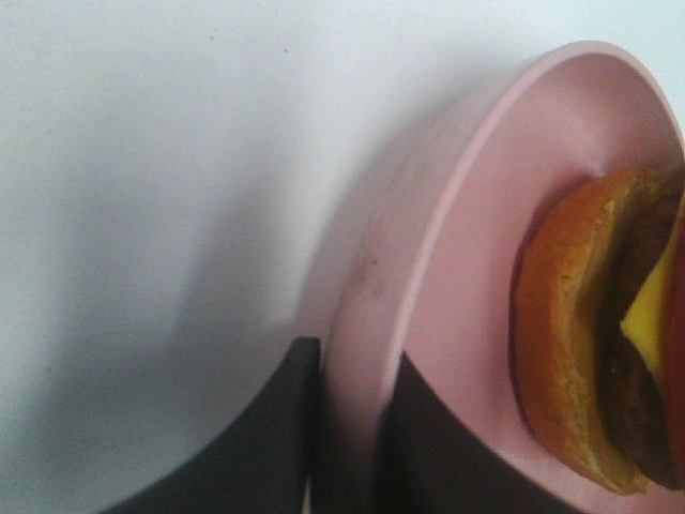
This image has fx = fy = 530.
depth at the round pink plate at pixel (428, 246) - 0.096 m
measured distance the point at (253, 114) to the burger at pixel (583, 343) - 0.111 m
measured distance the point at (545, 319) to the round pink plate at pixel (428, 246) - 0.076 m
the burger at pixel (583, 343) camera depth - 0.154 m
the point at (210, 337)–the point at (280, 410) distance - 0.041 m
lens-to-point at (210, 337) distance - 0.120 m
